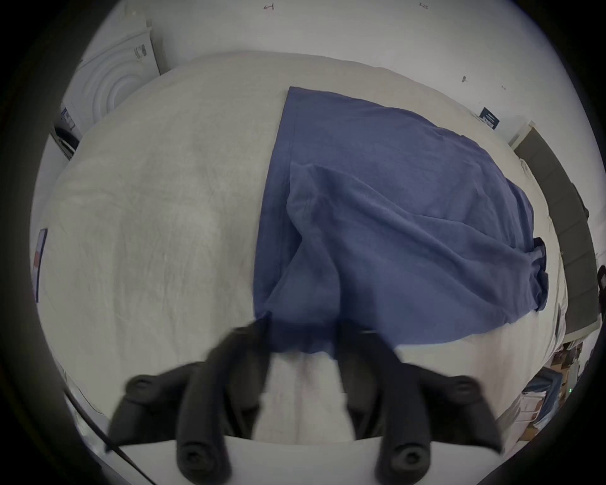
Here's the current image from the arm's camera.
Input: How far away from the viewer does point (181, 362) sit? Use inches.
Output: The depth is 4 inches.
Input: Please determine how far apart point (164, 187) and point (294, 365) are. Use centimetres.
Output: Estimated: 20 centimetres.
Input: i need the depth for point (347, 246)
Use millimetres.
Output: 135 millimetres or so.
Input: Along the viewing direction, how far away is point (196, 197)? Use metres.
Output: The depth is 0.14 metres.
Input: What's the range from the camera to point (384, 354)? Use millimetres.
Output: The depth is 65 millimetres.
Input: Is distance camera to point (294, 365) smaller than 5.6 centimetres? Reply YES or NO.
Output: NO
